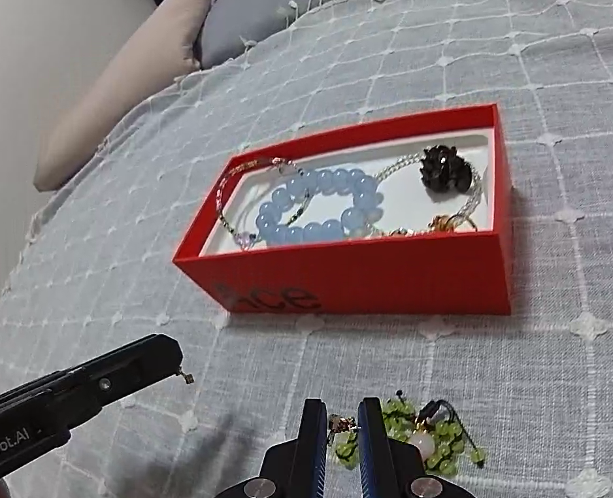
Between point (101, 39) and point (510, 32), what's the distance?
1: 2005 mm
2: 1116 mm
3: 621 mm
1

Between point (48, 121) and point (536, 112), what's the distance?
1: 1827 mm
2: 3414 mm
1

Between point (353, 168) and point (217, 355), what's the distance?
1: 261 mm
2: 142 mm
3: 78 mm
2

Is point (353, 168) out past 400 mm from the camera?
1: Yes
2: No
2

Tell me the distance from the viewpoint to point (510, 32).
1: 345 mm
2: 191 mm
1

